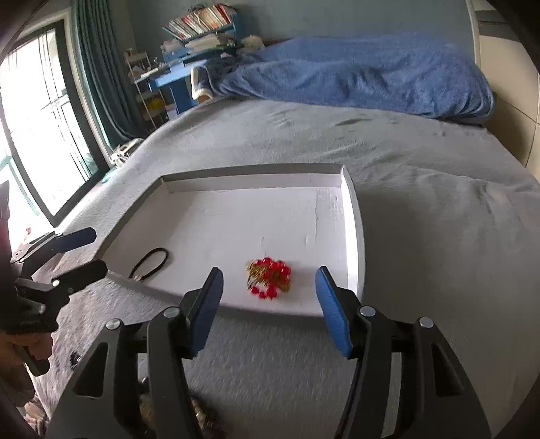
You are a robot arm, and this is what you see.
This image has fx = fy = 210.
Say the depth of the point at (345, 196). Answer in centimetres. Return JSON.
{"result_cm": 23.1}
Need the farther of the point at (376, 216) and the point at (210, 312) from the camera. Return JSON.
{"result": "point at (376, 216)"}
Say how far the point at (289, 173) is from the point at (367, 216). Answer in centimetres. Return JSON.
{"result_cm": 11.4}
